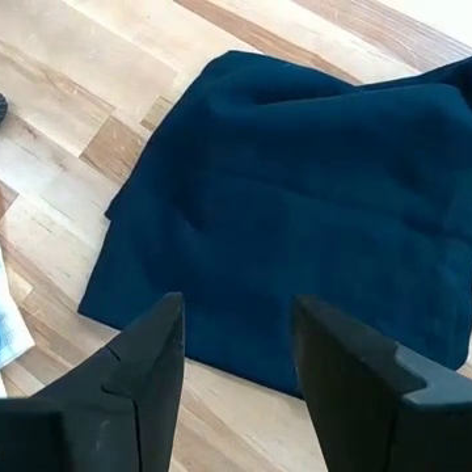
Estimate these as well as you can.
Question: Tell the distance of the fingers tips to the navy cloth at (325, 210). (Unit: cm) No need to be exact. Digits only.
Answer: 17

